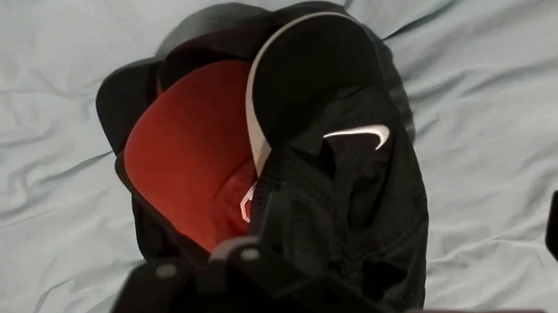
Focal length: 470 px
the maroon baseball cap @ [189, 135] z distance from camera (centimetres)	33.3
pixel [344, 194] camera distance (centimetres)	34.7
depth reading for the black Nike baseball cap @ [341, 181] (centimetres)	33.5
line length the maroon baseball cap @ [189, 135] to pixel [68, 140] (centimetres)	22.2
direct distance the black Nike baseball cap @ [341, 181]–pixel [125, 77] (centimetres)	21.7
